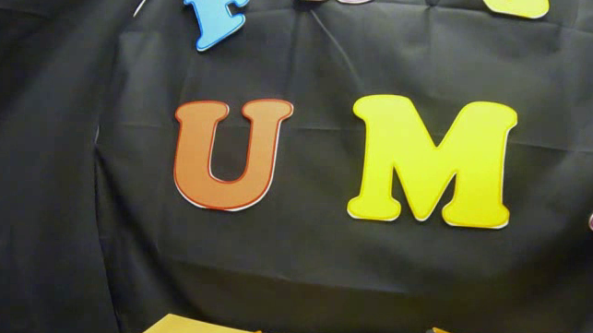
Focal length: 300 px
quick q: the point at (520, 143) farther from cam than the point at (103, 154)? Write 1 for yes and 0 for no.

0

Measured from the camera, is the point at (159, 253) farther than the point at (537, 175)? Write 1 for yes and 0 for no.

1

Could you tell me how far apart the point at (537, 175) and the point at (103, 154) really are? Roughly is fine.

It comes to 112 cm.

